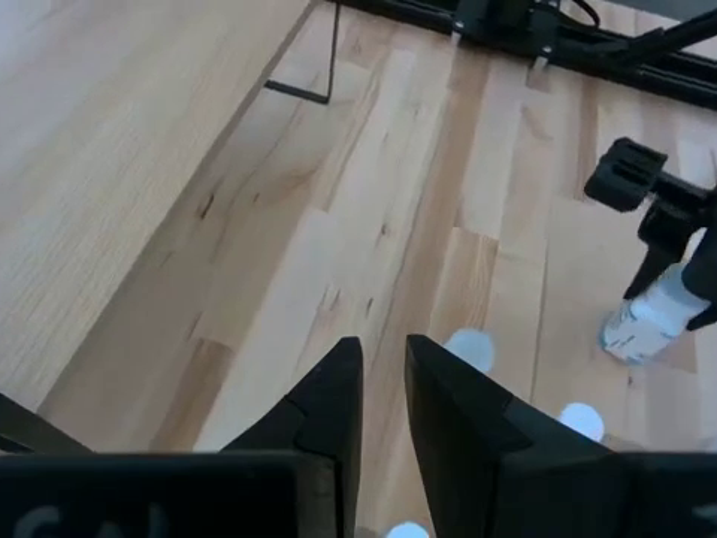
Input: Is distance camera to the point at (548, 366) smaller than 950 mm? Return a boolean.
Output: true
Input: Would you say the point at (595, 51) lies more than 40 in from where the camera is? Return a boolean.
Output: false
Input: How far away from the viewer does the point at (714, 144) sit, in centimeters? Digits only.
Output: 56.5
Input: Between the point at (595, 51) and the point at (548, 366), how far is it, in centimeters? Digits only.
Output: 41.6
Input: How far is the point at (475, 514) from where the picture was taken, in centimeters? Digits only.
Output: 6.6
